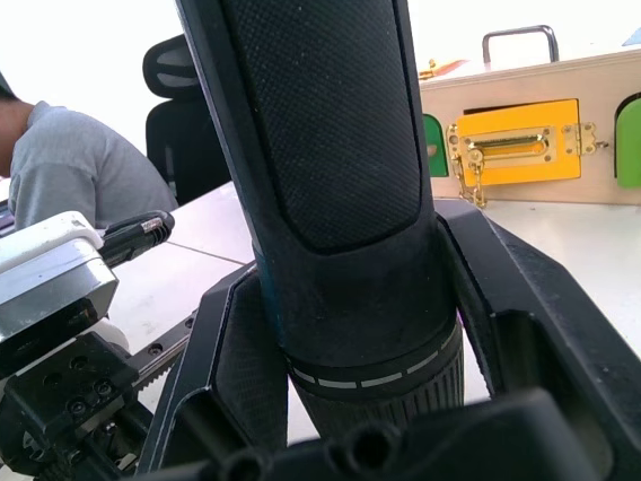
[request] Need depth of the person at (52, 176) from the camera.
A. 127.0 inches
B. 33.9 inches
C. 17.5 inches
D. 65.6 inches
[reply] B.
[request] How much distance separates the camera from point (622, 60)?
A. 17.1 inches
B. 12.0 inches
[reply] B.
[request] What's the spatial distance between point (481, 101) and the person at (52, 176)?
A. 58.7 inches
B. 32.3 inches
[reply] B.
[request] From where this photo was taken, how far away is point (391, 97)?
A. 13.8 inches
B. 8.0 inches
C. 4.6 inches
D. 2.7 inches
[reply] D.
[request] Along the viewing direction, how far away is point (441, 209)?
A. 3.5 inches
B. 2.1 inches
[reply] A.
[request] Compared to point (269, 75), how much farther from the lens is point (29, 204)?
A. 31.2 inches
B. 11.4 inches
C. 18.9 inches
[reply] A.
[request] I'm trying to figure out how much farther back point (481, 101) is than point (352, 302). Any idea?
A. 4.1 inches
B. 12.6 inches
C. 7.2 inches
[reply] B.
[request] What is the direct line distance between point (352, 302) and point (622, 60)?
A. 13.1 inches
B. 23.1 inches
C. 40.5 inches
D. 71.0 inches
[reply] A.
